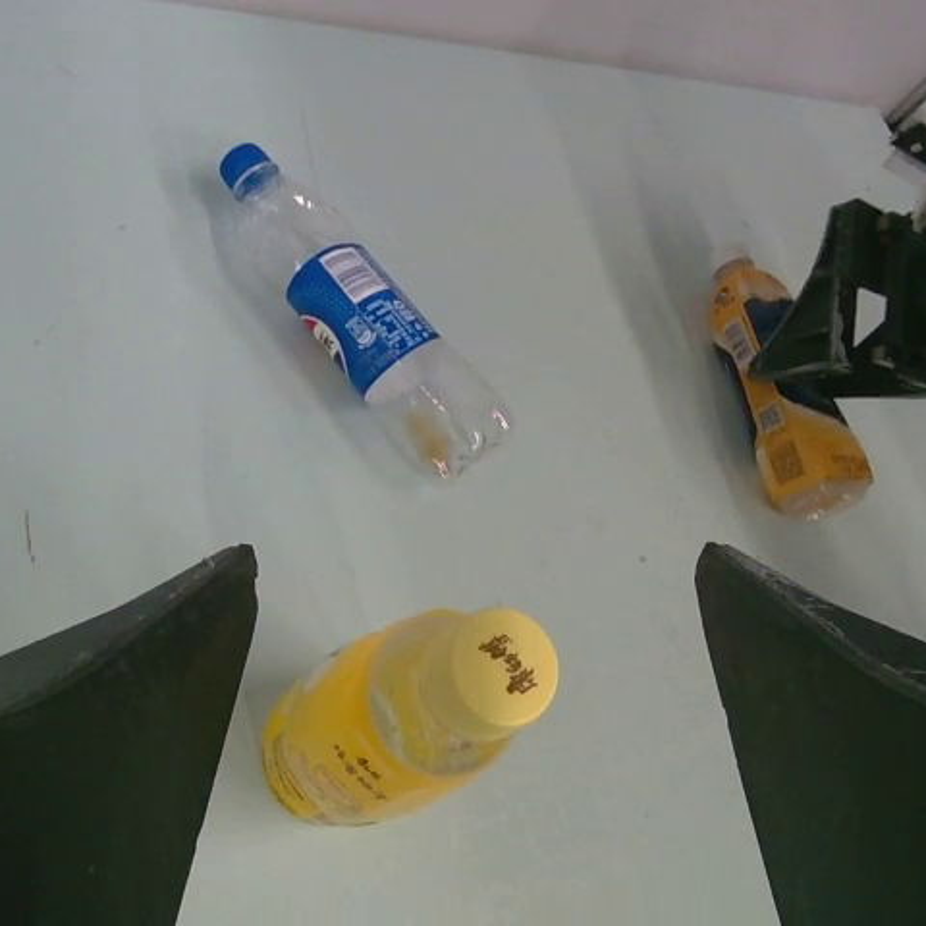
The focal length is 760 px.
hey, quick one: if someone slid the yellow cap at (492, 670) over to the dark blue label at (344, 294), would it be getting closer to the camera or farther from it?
Farther
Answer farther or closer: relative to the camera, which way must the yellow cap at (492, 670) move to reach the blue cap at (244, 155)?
Farther
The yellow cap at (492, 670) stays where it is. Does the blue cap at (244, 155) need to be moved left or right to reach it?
Right
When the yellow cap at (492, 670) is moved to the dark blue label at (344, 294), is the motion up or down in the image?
Up
